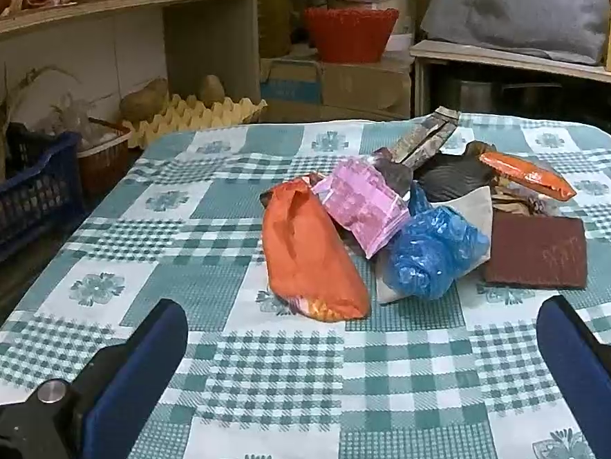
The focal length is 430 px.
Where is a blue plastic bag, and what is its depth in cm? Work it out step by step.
Position in the image: (437, 246)
Opposite edges: (401, 229), (457, 278)
Size in pixels = √((457 − 401)² + (278 − 229)²) = 74 px
Actual size ≈ 4.8 cm
Depth = focal length × actual size ÷ size in pixels = 430 × 4.8 ÷ 74 = 27.9 cm
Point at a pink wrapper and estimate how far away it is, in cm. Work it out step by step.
Position in the image: (353, 194)
Opposite edges: (338, 224), (385, 182)
Size in pixels = √((385 − 338)² + (224 − 182)²) = 63 px
Actual size ≈ 5.0 cm
Depth = focal length × actual size ÷ size in pixels = 430 × 5.0 ÷ 63 = 34.1 cm
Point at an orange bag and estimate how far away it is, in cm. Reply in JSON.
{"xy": [311, 272], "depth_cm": 30.2}
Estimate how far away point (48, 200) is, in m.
0.454
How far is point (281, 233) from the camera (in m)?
0.325
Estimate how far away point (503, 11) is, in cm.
96.5
